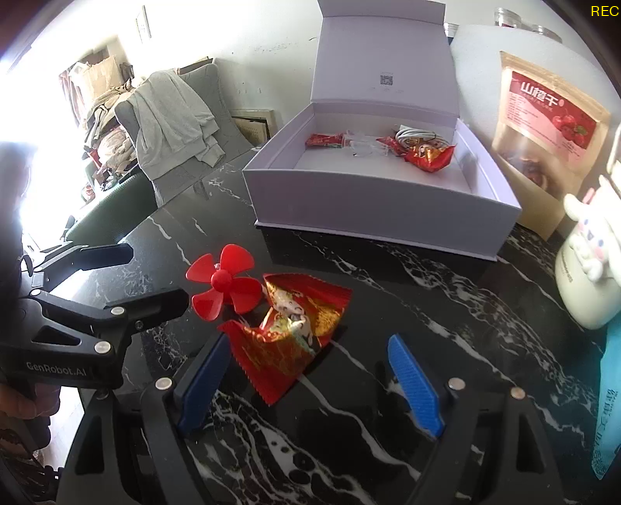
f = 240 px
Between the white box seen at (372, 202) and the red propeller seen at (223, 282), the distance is 11.8 cm.
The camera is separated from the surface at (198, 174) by 78.5 cm.
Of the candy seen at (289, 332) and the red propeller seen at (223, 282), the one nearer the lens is the candy.
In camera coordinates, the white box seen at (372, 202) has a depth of 16.5 cm.
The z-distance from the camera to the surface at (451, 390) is 6.4 cm.
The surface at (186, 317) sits 16.7 cm from the camera.
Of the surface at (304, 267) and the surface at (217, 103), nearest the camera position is the surface at (304, 267).
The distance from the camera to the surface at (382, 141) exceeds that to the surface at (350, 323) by 13.3 cm.
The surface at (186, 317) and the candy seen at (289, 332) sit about 9.5 cm from each other.
